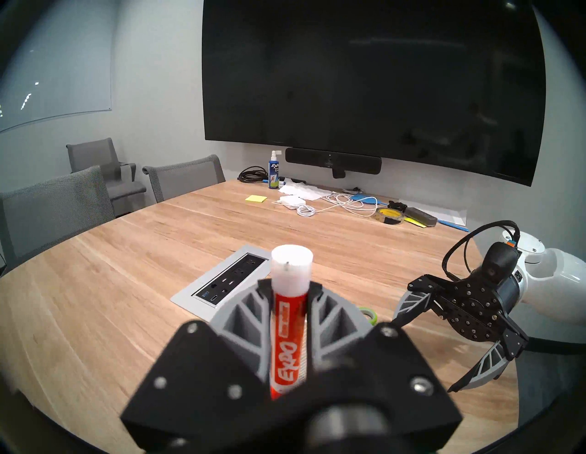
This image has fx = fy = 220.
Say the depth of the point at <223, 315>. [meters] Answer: Around 0.085 meters.
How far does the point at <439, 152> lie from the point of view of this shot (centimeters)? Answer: Close to 83.4 centimeters.
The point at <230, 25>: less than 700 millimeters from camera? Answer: no
